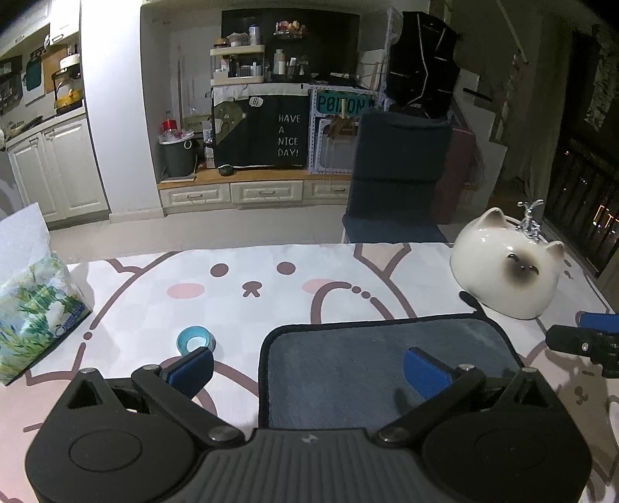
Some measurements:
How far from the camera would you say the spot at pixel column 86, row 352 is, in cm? 25.7
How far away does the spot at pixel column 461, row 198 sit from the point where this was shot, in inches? 81.1
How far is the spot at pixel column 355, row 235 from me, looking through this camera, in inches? 39.8
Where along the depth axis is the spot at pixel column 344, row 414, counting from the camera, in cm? 23.1
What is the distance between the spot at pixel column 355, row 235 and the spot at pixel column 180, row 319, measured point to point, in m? 0.800
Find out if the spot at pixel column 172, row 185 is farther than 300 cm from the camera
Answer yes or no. no
